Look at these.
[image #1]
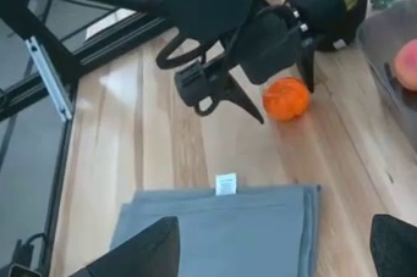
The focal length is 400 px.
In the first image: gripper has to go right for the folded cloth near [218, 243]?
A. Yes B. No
B

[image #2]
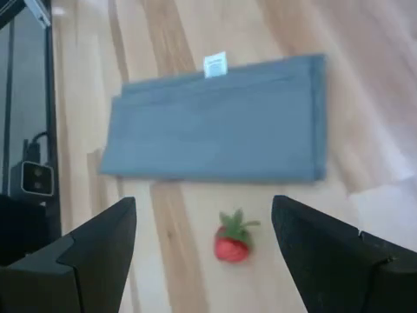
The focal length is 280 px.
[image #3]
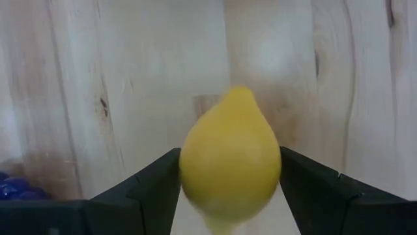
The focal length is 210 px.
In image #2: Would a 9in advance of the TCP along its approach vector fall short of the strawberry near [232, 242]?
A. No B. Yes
A

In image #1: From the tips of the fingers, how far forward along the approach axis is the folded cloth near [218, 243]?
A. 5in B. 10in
B

